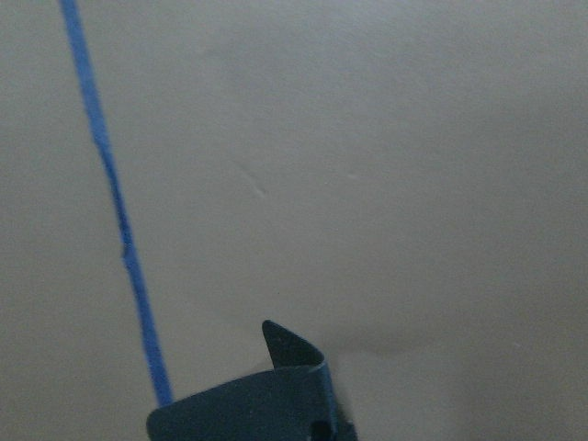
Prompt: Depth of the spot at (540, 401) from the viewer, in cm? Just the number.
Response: 19.0

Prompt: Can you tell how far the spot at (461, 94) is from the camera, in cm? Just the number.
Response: 19.5

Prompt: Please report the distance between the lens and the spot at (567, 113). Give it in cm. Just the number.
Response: 18.4

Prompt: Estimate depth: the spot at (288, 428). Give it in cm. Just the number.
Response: 13.9

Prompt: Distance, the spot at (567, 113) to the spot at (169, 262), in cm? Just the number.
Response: 20.9

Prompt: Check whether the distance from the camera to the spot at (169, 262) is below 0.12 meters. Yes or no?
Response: no

